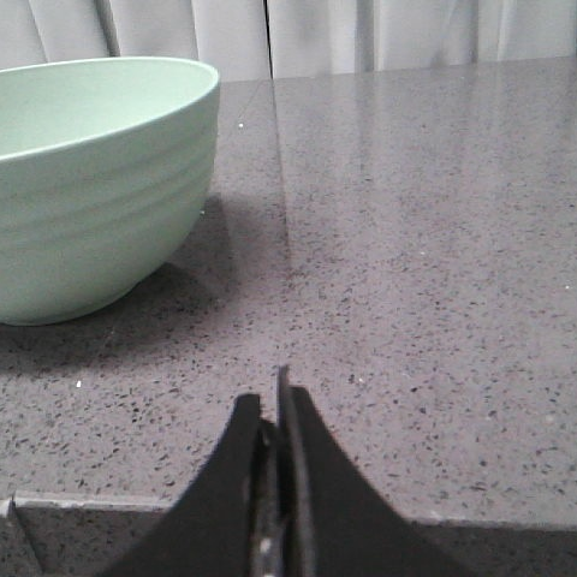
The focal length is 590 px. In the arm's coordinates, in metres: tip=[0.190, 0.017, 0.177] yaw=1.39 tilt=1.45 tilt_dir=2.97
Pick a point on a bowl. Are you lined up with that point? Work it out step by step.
Bowl: pixel (39, 192)
Spot straight below the gripper: below the picture
Gap right in the picture ≈ -0.078 m
Gap up in the picture ≈ 0.107 m
Picture right, in the arm's axes = (cos(yaw), sin(yaw)) = (cos(1.39), sin(1.39)) = (0.180, 0.984)
Picture up, in the arm's axes = (-sin(yaw), cos(yaw)) = (-0.984, 0.180)
Move = gap right × picture right + gap up × picture up = -0.078 × (0.180, 0.984) + 0.107 × (-0.984, 0.180) = (-0.119, -0.057) m
Target = tip + move = (0.190, 0.017) + (-0.119, -0.057) = (0.071, -0.040) m
Length of the move = √((-0.119)² + (-0.057)²) = 0.132 m
Lined up (within 0.02 m)? 0.132 ≥ 0.02, so no
